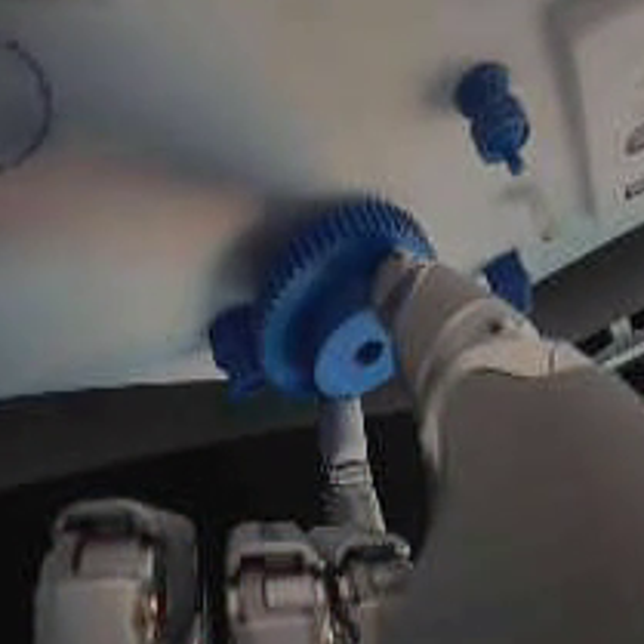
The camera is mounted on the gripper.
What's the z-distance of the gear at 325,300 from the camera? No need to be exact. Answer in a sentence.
It's roughly 145 mm from the lens.
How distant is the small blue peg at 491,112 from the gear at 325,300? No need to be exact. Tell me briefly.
Just about 74 mm.
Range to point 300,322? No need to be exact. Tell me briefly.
Maybe 146 mm.
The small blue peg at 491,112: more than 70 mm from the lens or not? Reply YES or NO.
YES
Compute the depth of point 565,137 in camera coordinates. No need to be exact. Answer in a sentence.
It's about 117 mm away.
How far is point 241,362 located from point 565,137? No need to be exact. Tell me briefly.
~120 mm
